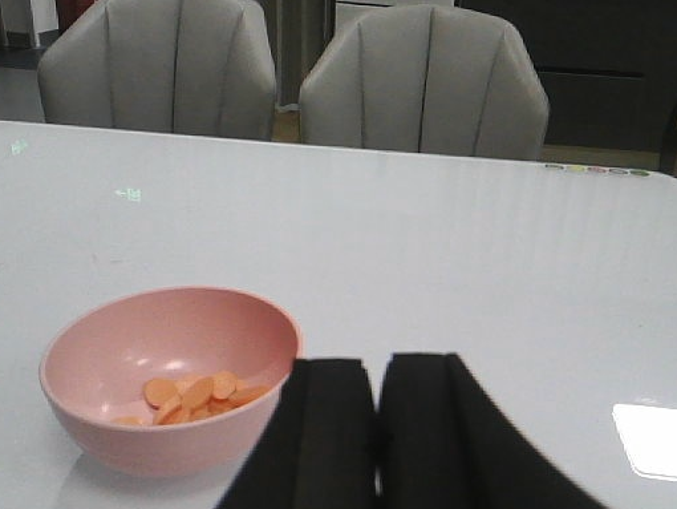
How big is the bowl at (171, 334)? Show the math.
Actual size ≈ 12.6 cm
Opposite edges: (59, 418), (301, 338)
Size in pixels = √((301 - 59)² + (418 - 338)²) = 255 px
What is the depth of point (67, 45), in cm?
130.8
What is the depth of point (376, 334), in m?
0.48
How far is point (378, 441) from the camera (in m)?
0.10
